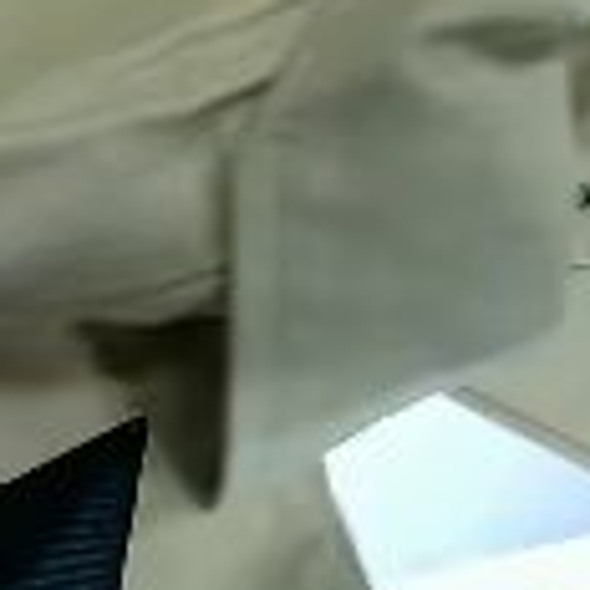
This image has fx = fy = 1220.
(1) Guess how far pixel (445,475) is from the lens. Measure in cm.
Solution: 22.9
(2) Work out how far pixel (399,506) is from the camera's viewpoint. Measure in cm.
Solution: 22.9
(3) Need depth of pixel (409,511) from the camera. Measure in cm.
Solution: 23.0
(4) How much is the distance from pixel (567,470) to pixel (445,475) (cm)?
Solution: 2.5
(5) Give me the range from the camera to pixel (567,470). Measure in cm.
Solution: 23.4
